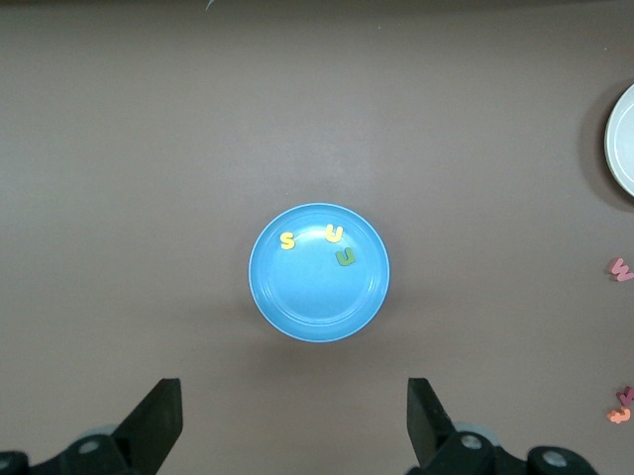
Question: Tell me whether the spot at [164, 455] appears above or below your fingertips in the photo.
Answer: below

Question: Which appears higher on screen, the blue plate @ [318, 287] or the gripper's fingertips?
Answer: the blue plate @ [318, 287]

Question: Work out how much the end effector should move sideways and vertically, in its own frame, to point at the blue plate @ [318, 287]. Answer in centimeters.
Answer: 0.7 cm to the right / 3.9 cm down

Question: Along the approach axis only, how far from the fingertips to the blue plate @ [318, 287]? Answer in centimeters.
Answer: 39.3 cm

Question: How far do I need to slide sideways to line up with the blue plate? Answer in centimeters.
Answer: 0.7 cm to the right

